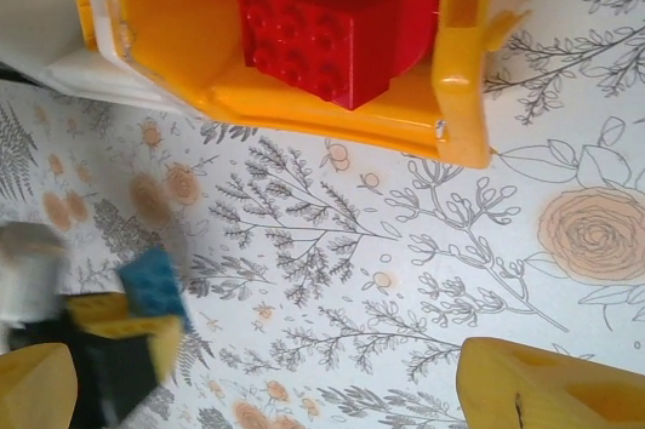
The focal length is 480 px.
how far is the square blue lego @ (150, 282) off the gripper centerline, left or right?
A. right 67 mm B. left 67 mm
B

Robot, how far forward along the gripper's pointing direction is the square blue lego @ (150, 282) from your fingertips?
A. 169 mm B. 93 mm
A

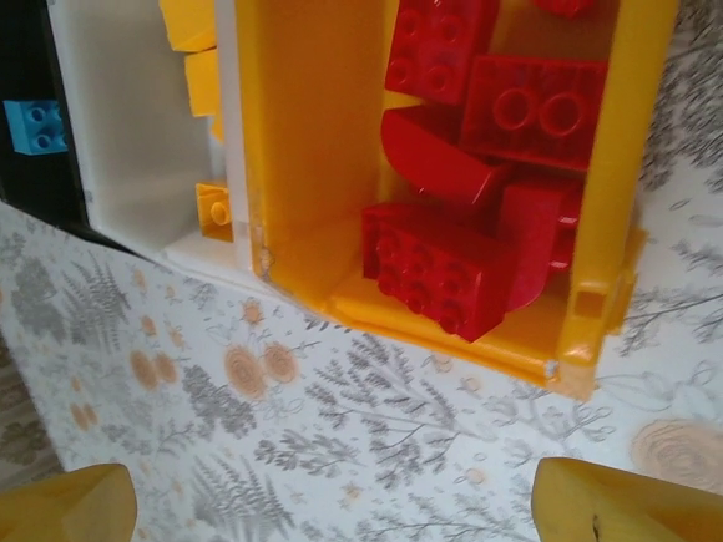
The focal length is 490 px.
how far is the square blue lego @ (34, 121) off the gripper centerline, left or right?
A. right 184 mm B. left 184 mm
B

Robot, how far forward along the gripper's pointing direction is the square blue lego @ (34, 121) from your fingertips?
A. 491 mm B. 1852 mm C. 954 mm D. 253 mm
D

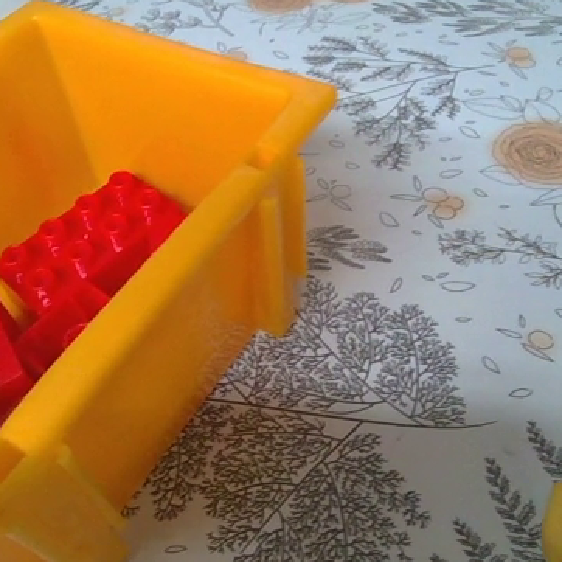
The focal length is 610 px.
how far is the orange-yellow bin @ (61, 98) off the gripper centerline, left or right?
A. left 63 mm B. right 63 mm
A

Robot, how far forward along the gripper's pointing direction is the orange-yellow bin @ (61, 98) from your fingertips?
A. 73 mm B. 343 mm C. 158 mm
C

